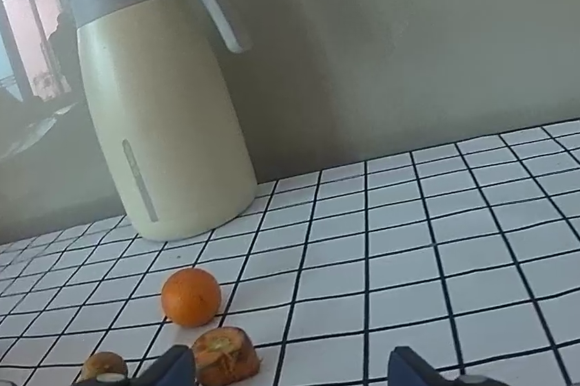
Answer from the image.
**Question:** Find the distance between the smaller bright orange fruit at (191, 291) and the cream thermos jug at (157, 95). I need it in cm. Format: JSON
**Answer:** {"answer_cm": 18.9}

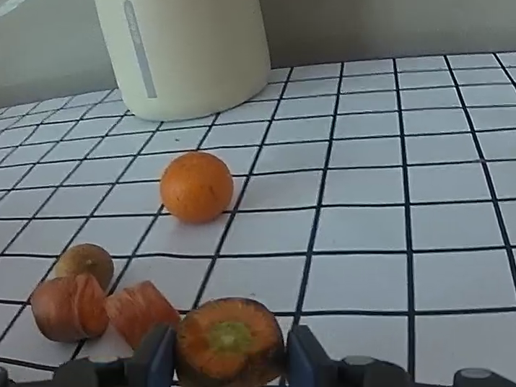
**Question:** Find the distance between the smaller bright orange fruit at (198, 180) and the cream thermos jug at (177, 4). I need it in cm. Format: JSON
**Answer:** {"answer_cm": 16.7}

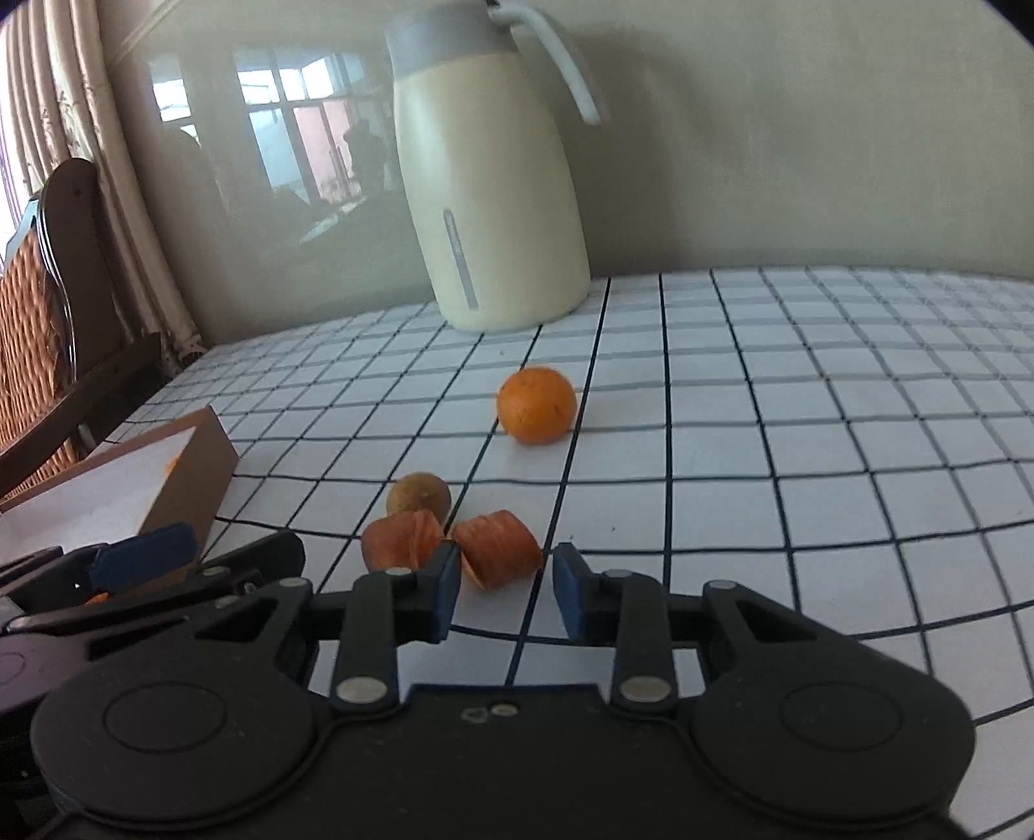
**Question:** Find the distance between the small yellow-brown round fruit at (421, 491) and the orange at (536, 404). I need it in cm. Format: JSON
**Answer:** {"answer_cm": 6.9}

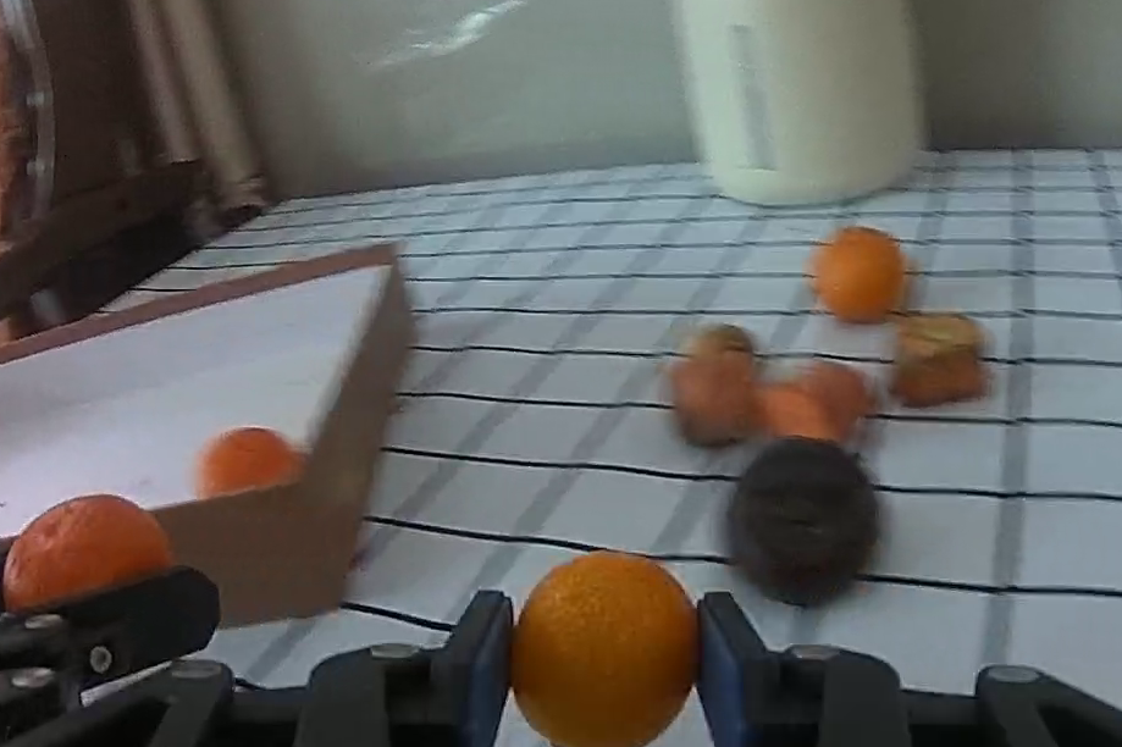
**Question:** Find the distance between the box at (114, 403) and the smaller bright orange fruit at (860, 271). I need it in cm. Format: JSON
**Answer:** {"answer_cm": 37.3}

